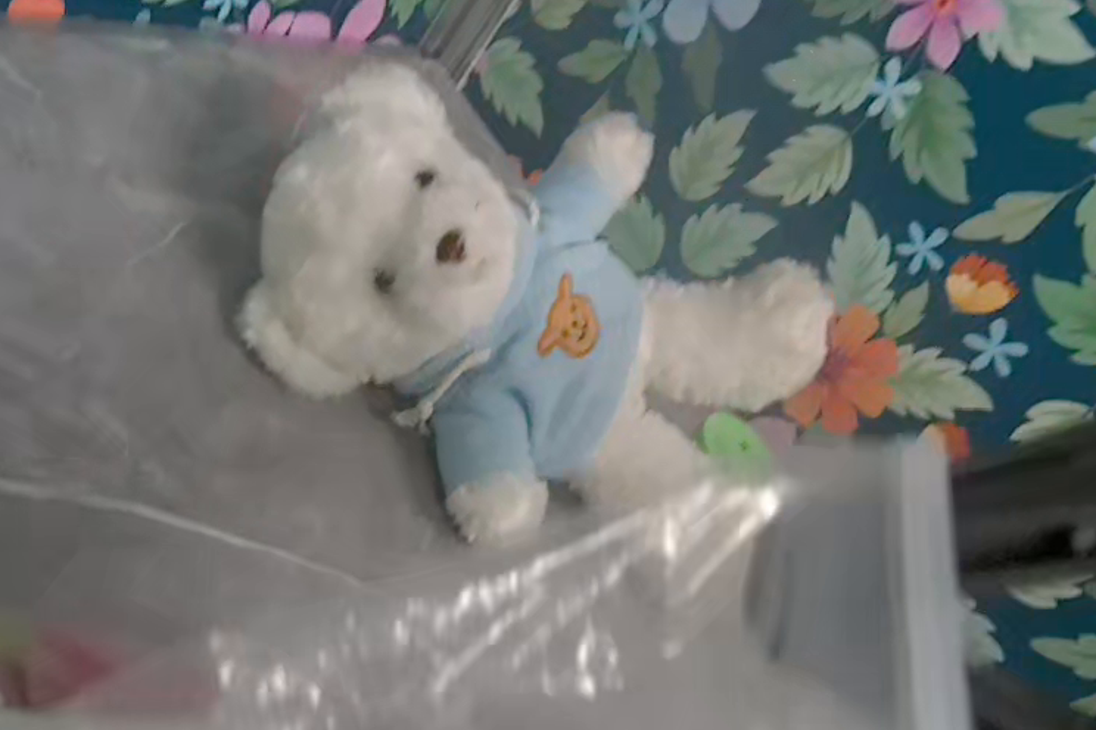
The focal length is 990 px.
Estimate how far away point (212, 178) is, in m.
0.519
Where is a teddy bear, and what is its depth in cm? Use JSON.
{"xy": [450, 281], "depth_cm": 43.3}
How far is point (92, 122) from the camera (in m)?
0.490
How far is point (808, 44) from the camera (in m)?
0.645
